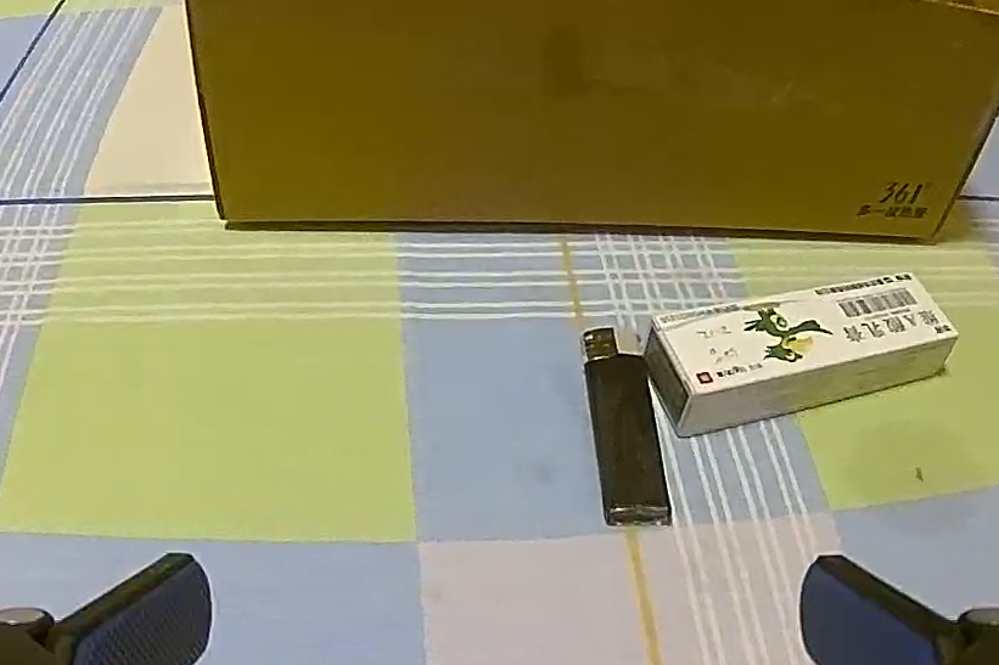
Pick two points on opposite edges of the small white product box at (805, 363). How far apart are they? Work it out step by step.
Physical size ~ 4.4 cm
Endpoints: (789, 293), (815, 404)
Apparent size = sqrt((815 - 789)**2 + (404 - 293)**2) = 114 px
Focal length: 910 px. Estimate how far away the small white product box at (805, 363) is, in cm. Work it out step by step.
Depth = focal length * physical size / apparent size = 910 * 4.4 / 114 = 35.1 cm
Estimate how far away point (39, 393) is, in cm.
31.2
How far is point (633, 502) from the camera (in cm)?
29.8
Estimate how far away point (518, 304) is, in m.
0.36
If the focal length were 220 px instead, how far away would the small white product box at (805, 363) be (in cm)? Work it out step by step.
Depth = focal length * physical size / apparent size = 220 * 4.4 / 114 = 8.5 cm
